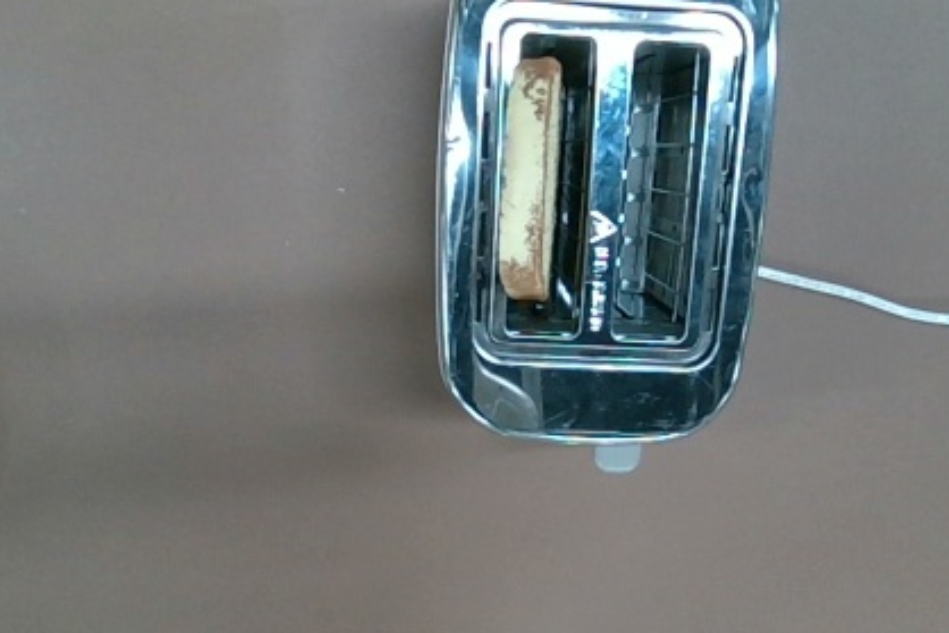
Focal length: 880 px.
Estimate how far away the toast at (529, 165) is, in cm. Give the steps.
Actual size ≈ 11.1 cm
Edge pixels: (521, 300), (536, 60)
Size in pixels = √((536 - 521)² + (300 - 60)²) = 240 px
Depth = focal length × actual size / size in pixels = 880 × 11.1 / 240 = 40.7 cm
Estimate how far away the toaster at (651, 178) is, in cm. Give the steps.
Actual size ≈ 15.6 cm
Edge pixels: (436, 174), (768, 181)
Size in pixels = √((768 - 436)² + (181 - 174)²) = 332 px
Depth = focal length × actual size / size in pixels = 880 × 15.6 / 332 = 41.3 cm
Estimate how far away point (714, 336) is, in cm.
42.9
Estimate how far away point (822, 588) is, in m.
0.66
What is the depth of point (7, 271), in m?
0.59
